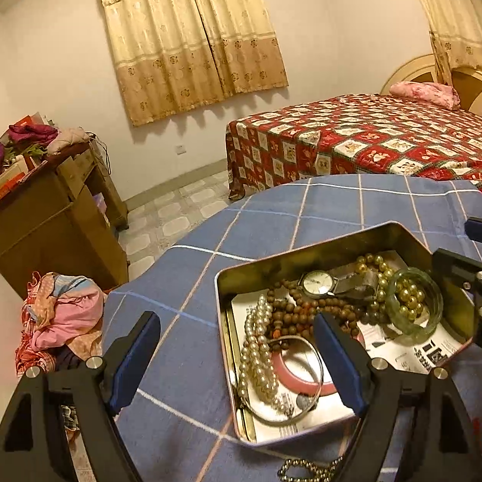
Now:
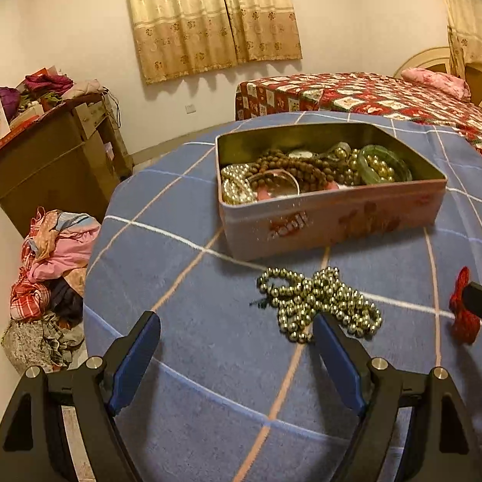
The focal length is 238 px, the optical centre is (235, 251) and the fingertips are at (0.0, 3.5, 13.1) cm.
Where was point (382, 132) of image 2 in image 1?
[409, 236]
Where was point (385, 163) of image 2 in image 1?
[415, 286]
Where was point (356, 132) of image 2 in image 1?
[379, 236]
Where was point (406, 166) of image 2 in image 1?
[437, 289]
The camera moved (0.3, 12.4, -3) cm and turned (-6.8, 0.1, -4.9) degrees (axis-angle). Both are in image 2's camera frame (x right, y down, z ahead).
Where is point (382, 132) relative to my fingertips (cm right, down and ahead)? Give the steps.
In image 1: (409, 236)
Lens distortion: too large to triangulate
Depth by eye ≈ 21.9 cm
Right of the camera ≈ 17.6 cm
Down from the camera ≈ -14.2 cm
From the fingertips = (right, down, depth) - fingertips = (17.6, -14.2, 21.9) - (0.0, 3.5, 13.1) = (17.6, -17.7, 8.8) cm
Would closing now pinch that exact spot? no
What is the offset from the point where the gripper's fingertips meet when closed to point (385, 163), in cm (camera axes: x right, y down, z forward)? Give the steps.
In image 1: (415, 286)
Lens distortion: too large to triangulate
Depth by eye ≈ 21.0 cm
Right of the camera ≈ 16.5 cm
Down from the camera ≈ -9.7 cm
From the fingertips = (right, down, depth) - fingertips = (16.5, -9.7, 21.0) - (0.0, 3.5, 13.1) = (16.5, -13.2, 7.9) cm
Would closing now pinch that exact spot? no
